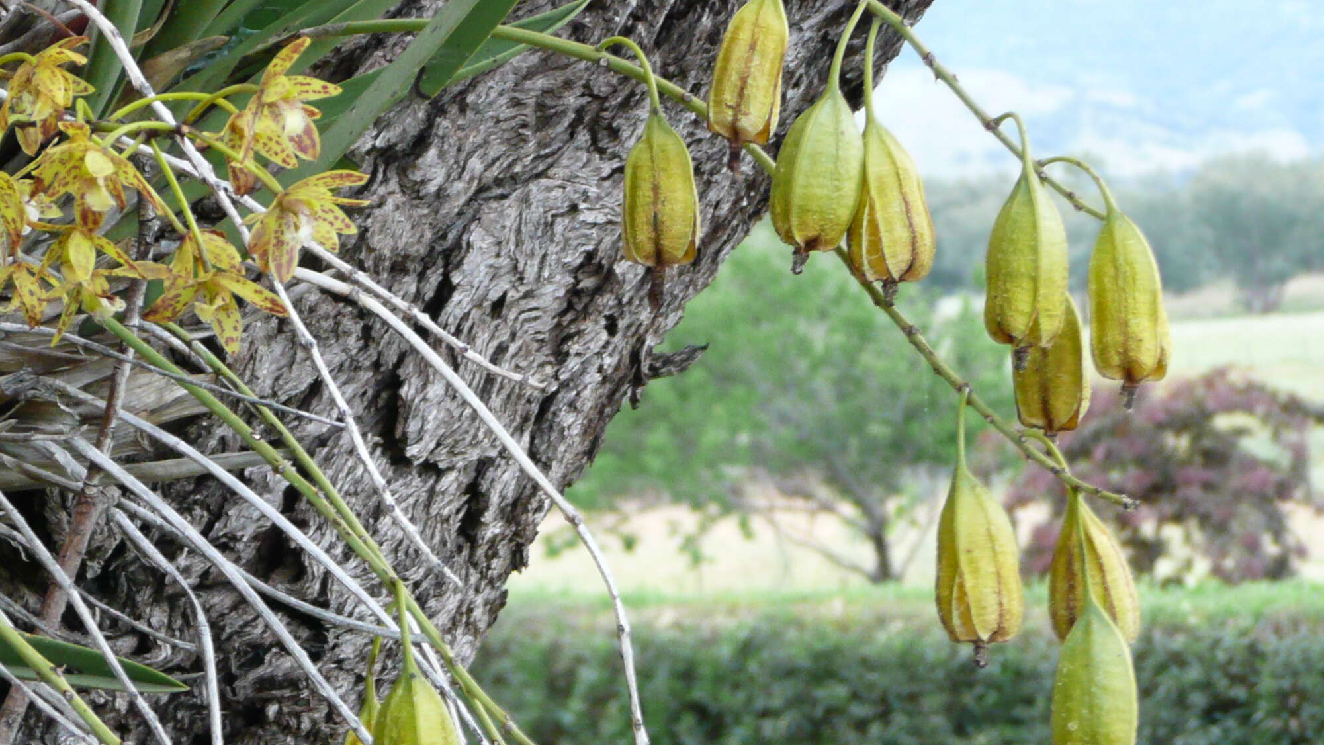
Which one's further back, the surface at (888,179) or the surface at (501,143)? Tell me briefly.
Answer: The surface at (501,143), by depth.
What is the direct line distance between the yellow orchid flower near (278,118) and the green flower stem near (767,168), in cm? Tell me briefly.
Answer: Around 9.3cm, point to point.
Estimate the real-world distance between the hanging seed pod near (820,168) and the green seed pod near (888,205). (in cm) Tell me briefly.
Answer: Just about 1.6cm.
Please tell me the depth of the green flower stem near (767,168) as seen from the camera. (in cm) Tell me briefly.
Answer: I'd say 47.0cm.
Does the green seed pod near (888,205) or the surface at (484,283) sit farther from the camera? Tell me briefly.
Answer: the surface at (484,283)
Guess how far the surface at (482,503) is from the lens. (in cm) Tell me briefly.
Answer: Close to 69.4cm.
